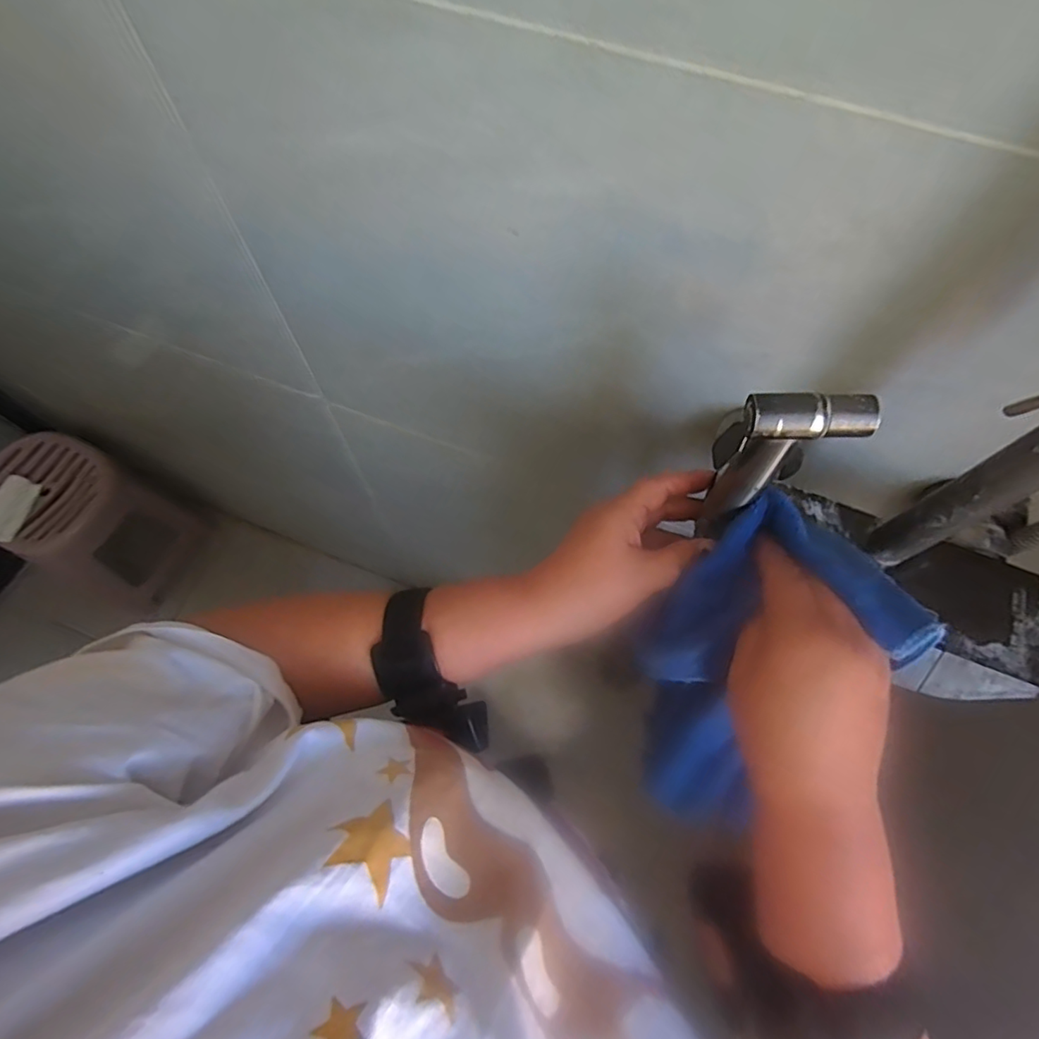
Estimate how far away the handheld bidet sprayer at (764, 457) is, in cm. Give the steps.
Endpoints: (695, 525), (879, 404)
Real span ≈ 12.0 cm
Span in the image = √((879 − 695)² + (525 − 404)²) = 220 px
Focal length ≈ 560 px
Distance from the camera = focal length × real span / span in the image = 560 × 12.0 / 220 = 30.5 cm
